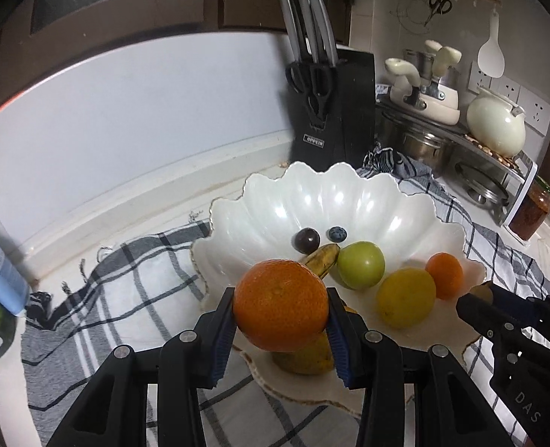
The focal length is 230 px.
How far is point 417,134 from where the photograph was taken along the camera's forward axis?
0.390 metres

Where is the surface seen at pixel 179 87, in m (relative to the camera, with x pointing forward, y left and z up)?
(0.256, 0.130, 0.185)

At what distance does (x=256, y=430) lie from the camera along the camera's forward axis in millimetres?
127

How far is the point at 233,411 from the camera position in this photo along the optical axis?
0.455ft

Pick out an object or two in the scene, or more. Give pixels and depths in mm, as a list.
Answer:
- black knife block (332, 107): 306 mm
- white scalloped bowl (321, 201): 292 mm

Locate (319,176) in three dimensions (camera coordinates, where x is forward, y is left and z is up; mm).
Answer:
(294, -58, 61)

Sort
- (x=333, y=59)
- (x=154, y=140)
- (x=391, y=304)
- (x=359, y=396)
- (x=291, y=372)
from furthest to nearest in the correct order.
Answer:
1. (x=154, y=140)
2. (x=333, y=59)
3. (x=391, y=304)
4. (x=291, y=372)
5. (x=359, y=396)

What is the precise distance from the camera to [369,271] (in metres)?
0.199

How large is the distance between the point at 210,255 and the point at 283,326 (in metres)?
0.123

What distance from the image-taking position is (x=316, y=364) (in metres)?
0.137

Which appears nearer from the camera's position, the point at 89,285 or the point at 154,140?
the point at 89,285

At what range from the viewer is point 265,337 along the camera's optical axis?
0.086 m

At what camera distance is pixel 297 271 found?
0.100 meters

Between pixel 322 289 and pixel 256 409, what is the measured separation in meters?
0.132

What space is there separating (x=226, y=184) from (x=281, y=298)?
31.9 cm

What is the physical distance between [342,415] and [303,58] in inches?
16.76

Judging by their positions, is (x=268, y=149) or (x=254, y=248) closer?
(x=254, y=248)

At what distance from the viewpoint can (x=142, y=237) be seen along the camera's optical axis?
0.864 ft
